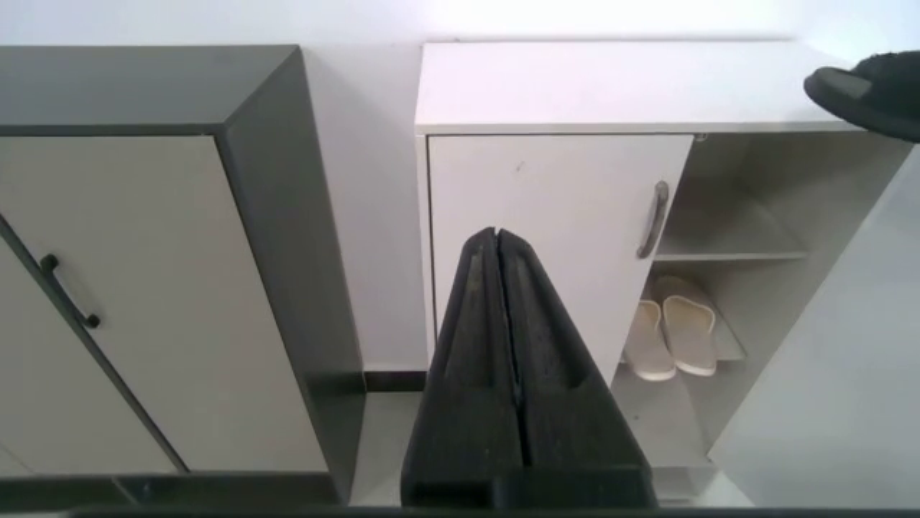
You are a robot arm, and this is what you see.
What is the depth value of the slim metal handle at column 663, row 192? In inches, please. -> Depth: 18.0 inches.
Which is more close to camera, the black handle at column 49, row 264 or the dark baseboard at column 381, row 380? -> Should be the black handle.
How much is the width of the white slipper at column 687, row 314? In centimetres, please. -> Best guess: 8.5 centimetres.
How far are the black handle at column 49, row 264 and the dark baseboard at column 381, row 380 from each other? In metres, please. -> My estimate is 0.684 metres.
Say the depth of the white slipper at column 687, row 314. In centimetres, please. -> The depth is 79.0 centimetres.
